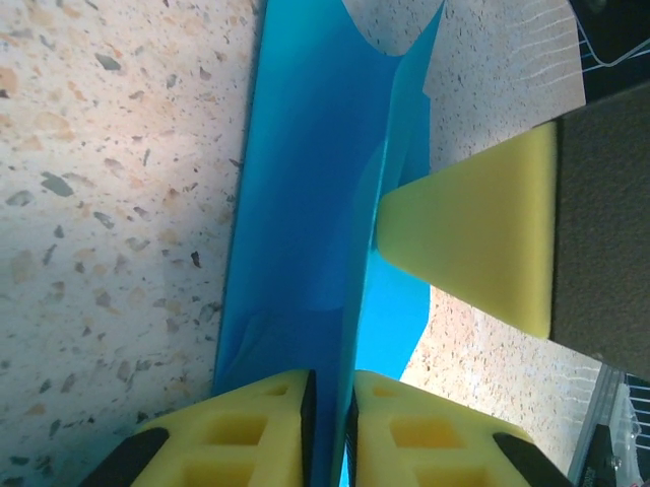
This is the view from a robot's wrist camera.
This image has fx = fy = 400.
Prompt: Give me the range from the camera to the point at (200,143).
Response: 8.9 cm

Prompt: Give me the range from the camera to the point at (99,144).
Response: 7.4 cm

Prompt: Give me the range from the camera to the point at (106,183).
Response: 7.4 cm

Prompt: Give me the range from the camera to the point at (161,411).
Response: 7.9 cm

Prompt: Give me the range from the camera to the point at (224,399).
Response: 7.3 cm

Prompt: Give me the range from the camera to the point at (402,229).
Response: 8.6 cm

